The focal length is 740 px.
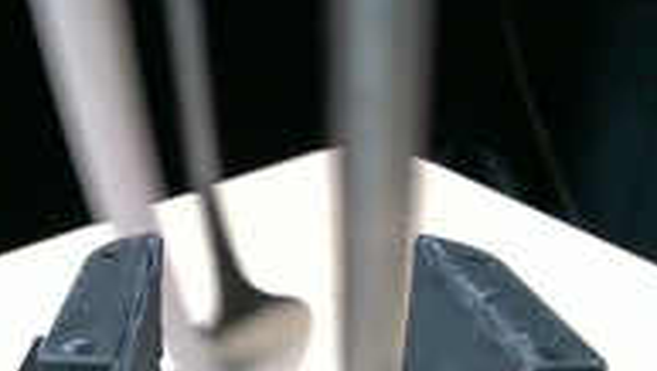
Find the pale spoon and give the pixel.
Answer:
(79, 49)

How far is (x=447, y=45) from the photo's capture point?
147.0 cm

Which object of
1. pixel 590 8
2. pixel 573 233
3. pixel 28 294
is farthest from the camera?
pixel 590 8

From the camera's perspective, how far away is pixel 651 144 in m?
1.37

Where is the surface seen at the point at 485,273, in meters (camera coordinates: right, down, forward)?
(0.018, 0.011, 0.092)

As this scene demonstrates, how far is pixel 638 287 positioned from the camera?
491 mm

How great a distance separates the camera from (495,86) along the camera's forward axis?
1528 mm

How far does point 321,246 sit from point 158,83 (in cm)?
75.4

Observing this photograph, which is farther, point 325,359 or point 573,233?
point 573,233

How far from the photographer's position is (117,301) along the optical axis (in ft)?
0.26

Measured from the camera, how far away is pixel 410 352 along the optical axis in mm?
108

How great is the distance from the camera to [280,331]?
0.23m

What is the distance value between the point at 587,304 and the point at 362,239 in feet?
1.16

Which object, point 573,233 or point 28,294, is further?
point 573,233

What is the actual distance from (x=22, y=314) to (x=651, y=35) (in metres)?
1.15

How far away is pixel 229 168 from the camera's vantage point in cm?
135.3

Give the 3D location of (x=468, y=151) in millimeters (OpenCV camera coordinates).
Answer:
(268, -64, 1540)

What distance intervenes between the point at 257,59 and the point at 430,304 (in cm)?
124.0
